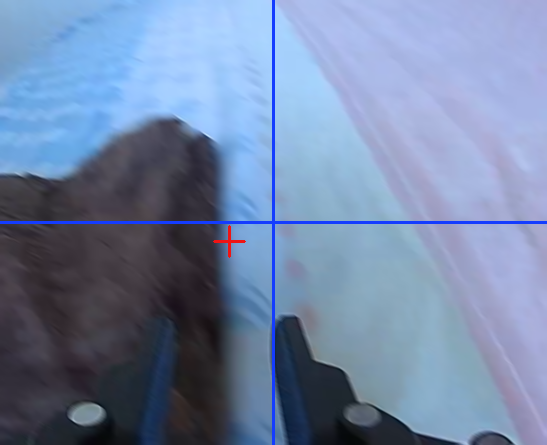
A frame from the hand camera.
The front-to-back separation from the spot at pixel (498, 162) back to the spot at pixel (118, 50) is 46.4 cm.
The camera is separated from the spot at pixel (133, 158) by 33.2 cm.
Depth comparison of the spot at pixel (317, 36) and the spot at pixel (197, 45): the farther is the spot at pixel (197, 45).
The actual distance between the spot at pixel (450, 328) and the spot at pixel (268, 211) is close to 13.8 cm.
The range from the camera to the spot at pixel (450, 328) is 18.4 cm.
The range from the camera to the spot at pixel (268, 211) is 28.0 cm.
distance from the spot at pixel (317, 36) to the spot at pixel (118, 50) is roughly 41.5 cm
